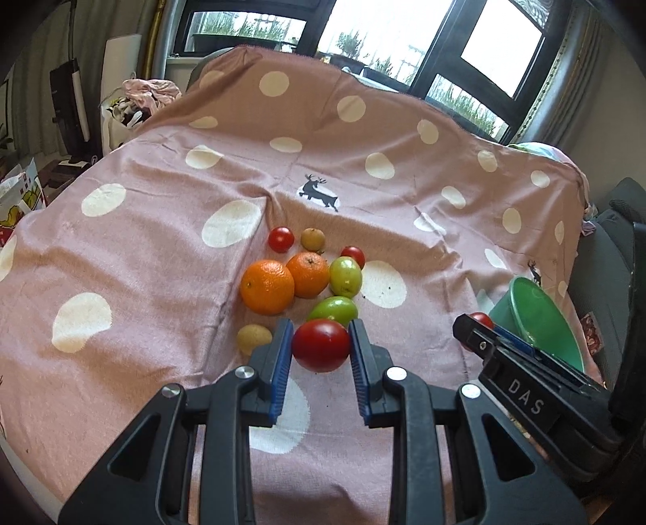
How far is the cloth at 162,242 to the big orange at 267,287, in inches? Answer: I'd say 5.1 inches.
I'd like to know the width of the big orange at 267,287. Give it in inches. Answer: The big orange at 267,287: about 1.7 inches.
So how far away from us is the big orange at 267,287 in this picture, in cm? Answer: Depth: 18.4 centimetres.
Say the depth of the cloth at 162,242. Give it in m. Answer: Depth: 0.210 metres.
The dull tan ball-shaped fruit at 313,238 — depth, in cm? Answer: I'd say 27.0 centimetres.
